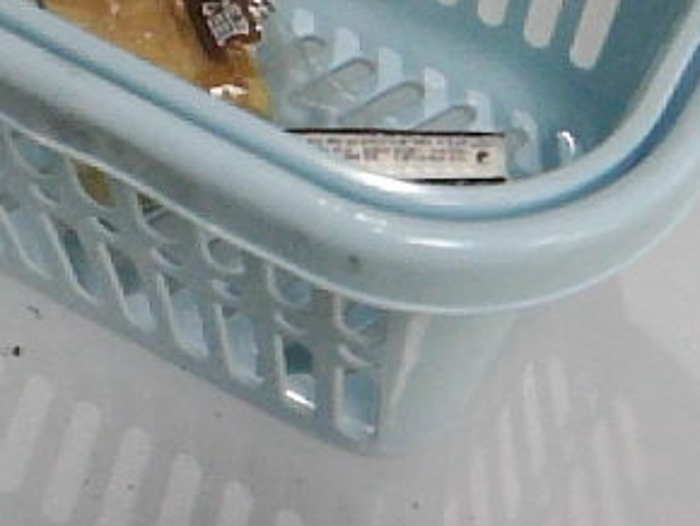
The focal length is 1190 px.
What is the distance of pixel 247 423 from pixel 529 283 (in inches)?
7.53

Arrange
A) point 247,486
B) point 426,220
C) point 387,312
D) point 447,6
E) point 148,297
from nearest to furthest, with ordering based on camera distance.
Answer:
point 426,220, point 387,312, point 148,297, point 247,486, point 447,6

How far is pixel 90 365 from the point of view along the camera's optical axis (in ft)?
1.31

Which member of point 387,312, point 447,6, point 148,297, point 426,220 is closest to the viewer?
point 426,220

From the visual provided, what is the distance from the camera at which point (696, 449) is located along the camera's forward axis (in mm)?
396

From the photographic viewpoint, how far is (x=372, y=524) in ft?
1.23

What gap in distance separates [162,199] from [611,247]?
3.41 inches

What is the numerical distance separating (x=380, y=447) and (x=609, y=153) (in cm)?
17.3

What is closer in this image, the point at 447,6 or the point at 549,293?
the point at 549,293

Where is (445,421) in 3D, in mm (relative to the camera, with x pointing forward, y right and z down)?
(364, 30, 49)

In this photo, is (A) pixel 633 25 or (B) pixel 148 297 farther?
(A) pixel 633 25

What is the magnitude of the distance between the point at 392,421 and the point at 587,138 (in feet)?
0.52

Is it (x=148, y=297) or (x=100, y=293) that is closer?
(x=148, y=297)

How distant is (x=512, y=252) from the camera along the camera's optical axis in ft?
0.69

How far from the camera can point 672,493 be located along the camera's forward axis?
387 mm

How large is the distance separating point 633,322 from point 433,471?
93 mm

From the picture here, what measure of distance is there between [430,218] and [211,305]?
0.418ft

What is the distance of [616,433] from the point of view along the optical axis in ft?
1.30

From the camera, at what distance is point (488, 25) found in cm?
44.9

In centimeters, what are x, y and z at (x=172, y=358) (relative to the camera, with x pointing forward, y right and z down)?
(39.2, -5.9, 3.2)

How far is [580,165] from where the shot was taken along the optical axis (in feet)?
0.72

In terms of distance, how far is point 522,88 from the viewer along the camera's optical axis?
0.46m

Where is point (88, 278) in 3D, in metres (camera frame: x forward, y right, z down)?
(0.391, -0.086, 0.005)
